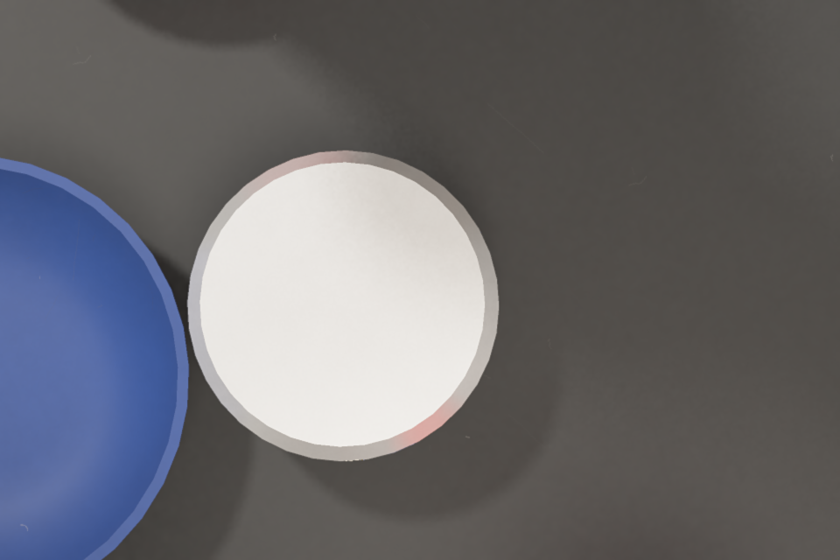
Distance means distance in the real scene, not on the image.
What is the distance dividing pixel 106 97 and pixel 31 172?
0.131 feet

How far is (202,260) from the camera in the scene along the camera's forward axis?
1.265 ft

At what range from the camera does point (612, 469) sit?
1.356ft

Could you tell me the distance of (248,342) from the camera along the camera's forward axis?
38.2 cm

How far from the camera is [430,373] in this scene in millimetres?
381

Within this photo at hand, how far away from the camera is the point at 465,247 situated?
0.384 metres

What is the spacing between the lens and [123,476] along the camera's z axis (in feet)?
1.313

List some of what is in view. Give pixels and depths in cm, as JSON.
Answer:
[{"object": "can", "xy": [343, 305], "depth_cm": 38.3}]

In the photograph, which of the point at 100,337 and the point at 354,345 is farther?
the point at 100,337

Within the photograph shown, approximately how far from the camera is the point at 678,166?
1.382 ft

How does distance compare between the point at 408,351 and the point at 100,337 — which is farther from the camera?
the point at 100,337

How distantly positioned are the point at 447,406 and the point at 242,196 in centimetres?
8.0

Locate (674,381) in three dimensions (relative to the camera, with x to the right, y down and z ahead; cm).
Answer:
(7.5, 3.0, 41.6)

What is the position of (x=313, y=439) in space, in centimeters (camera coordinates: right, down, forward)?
(-2.8, 4.3, 38.0)

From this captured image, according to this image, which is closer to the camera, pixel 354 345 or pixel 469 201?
pixel 354 345

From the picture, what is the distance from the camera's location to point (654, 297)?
0.418 meters

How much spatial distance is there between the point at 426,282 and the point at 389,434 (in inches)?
1.66

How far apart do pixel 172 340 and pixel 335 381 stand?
48mm
